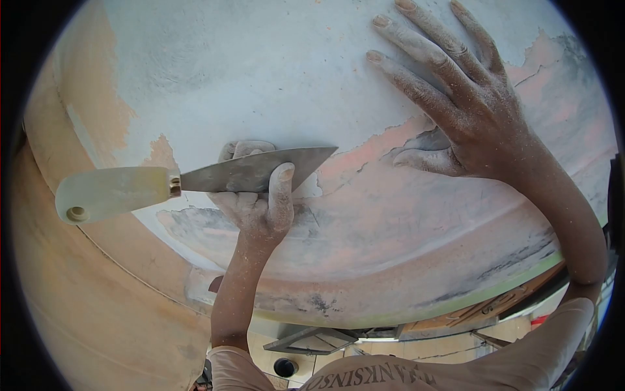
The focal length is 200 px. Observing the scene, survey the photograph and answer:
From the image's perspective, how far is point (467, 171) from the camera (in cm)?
12.4

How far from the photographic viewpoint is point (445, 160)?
132 millimetres

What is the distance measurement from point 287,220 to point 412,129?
0.428ft

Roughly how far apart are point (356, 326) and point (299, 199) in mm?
256

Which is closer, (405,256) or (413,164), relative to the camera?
(413,164)

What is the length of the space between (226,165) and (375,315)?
311 millimetres

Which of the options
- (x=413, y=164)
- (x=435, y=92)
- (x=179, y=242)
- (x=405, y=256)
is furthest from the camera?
(x=179, y=242)

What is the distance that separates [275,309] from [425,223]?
355 millimetres

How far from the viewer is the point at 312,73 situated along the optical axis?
0.120 m

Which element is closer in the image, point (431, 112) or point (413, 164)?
point (431, 112)

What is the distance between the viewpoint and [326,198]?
21.4 cm

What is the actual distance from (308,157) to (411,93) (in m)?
0.091

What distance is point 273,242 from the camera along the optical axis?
0.200 m

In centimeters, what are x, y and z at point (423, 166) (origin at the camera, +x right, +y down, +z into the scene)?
(8.3, -3.0, 14.1)

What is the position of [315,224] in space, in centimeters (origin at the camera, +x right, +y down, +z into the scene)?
(-0.3, 2.6, 25.3)

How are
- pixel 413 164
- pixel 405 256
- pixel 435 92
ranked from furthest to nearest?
pixel 405 256 → pixel 413 164 → pixel 435 92

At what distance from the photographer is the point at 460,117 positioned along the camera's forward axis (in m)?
0.094

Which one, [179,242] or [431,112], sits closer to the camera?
[431,112]

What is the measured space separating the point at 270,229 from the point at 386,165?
0.389 feet

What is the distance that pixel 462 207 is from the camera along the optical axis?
7.56 inches

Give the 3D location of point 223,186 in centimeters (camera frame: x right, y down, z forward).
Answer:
(-6.7, -1.2, 13.0)

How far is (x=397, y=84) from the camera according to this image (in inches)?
4.00

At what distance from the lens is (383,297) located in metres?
0.292
